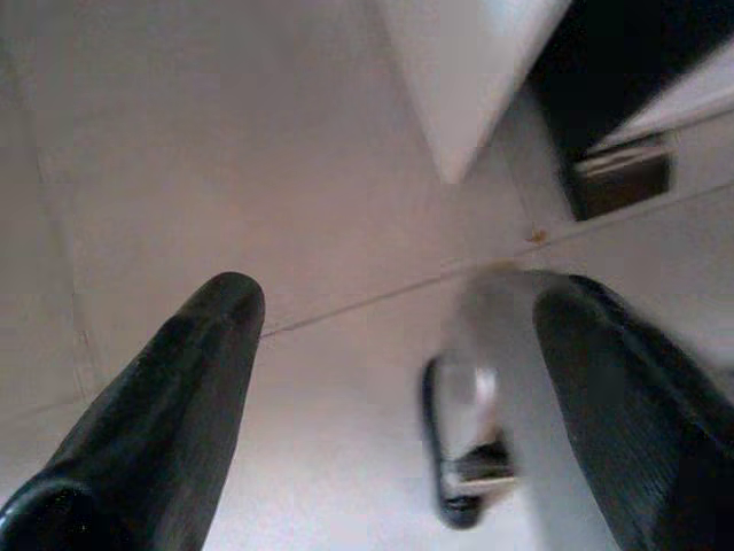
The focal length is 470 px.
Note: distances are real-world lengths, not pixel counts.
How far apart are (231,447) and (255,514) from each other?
1.808 ft

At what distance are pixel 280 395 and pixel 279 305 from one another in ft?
0.353

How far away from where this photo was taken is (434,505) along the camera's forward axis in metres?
0.520

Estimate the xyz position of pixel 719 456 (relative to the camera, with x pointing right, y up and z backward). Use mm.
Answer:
(43, -22, -55)

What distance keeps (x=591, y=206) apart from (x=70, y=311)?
63.9cm

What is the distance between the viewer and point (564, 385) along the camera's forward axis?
0.090m

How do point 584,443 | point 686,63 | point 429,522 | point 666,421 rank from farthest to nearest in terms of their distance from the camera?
1. point 429,522
2. point 686,63
3. point 584,443
4. point 666,421

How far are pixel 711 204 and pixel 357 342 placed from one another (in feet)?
1.418

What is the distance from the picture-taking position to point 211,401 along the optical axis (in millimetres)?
70

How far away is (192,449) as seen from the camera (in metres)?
0.065

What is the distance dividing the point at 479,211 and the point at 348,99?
208mm

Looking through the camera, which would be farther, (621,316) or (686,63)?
(686,63)

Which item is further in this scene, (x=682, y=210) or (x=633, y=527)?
(x=682, y=210)

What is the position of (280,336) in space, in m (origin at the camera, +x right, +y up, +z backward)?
(-0.103, -0.076, -0.564)

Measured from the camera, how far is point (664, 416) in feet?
0.203

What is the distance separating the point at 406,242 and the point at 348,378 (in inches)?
6.83

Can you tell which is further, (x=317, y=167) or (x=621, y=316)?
(x=317, y=167)

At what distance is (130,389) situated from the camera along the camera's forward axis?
0.063 meters

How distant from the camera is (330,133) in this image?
0.564m

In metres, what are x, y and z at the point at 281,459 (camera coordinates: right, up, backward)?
(-0.101, -0.223, -0.558)

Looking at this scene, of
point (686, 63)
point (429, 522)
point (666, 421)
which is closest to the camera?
point (666, 421)

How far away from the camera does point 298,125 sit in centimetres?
56.8

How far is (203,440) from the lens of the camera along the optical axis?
6.8 cm
